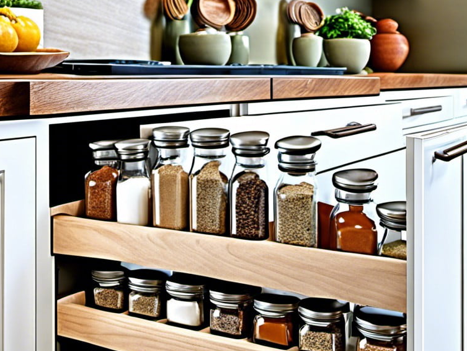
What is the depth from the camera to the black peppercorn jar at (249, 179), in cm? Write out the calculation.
Edge pixels: (249, 131), (248, 240)
Real size across the view ≈ 14.8 cm
Apparent size = √((249 − 248)² + (240 − 131)²) = 109 px
Focal length ≈ 700 px
Depth = focal length × real size / apparent size = 700 × 14.8 / 109 = 95.0 cm
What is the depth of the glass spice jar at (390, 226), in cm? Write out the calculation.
Edge pixels: (390, 201), (391, 258)
Real size across the view ≈ 6.9 cm
Apparent size = √((391 − 390)² + (258 − 201)²) = 57 px
Depth = focal length × real size / apparent size = 700 × 6.9 / 57 = 84.7 cm
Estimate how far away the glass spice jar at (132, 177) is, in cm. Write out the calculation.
Edge pixels: (132, 139), (133, 225)
Real size across the view ≈ 12.5 cm
Apparent size = √((133 − 132)² + (225 − 139)²) = 86 px
Depth = focal length × real size / apparent size = 700 × 12.5 / 86 = 101.7 cm
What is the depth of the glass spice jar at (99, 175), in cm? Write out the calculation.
Edge pixels: (104, 140), (98, 219)
Real size across the view ≈ 11.8 cm
Apparent size = √((104 − 98)² + (219 − 140)²) = 79 px
Depth = focal length × real size / apparent size = 700 × 11.8 / 79 = 104.6 cm
